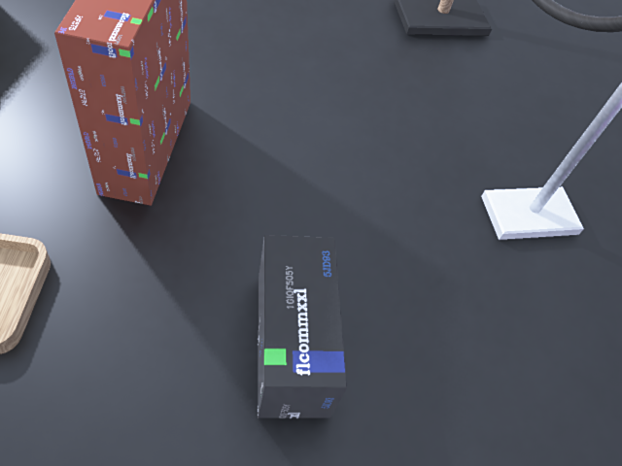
The box near column 127, row 88 or the spot at column 505, row 250: which one is nearer the camera? Tell me briefly. That's the box near column 127, row 88.
what is distance of the spot at column 582, row 122 to the camera
Roughly is fine. Tell me briefly. It's about 777 millimetres away.
Looking at this photo, what's the depth of the spot at column 141, row 27? Roughly is fine. Tell me briefly. Estimated at 459 millimetres.
